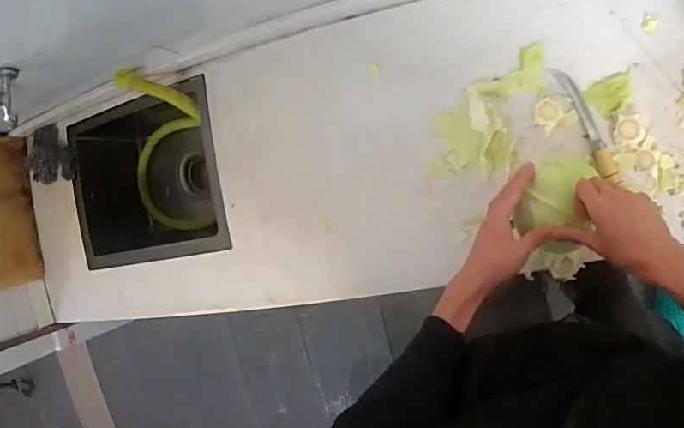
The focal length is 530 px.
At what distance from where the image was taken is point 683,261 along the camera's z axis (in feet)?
1.451

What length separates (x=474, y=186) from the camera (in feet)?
2.417

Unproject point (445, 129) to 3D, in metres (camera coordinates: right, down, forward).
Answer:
(0.148, -0.121, 0.743)

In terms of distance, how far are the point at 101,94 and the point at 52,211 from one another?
0.942 ft

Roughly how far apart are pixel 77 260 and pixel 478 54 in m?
0.887

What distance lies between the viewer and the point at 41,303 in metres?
1.058

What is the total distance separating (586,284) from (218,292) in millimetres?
672

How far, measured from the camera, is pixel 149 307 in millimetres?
970

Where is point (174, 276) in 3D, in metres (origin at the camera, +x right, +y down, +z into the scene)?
(-0.312, 0.114, 0.934)

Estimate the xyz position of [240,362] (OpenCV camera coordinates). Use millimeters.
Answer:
(-372, 506, 1768)

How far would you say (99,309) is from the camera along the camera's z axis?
1.016 meters

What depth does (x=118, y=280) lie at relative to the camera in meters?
0.984

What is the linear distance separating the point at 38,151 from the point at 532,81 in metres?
1.005

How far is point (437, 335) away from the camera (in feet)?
1.730

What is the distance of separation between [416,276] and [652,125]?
416 mm

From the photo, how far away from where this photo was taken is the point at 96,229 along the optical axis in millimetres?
1018

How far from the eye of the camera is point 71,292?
1.043 m
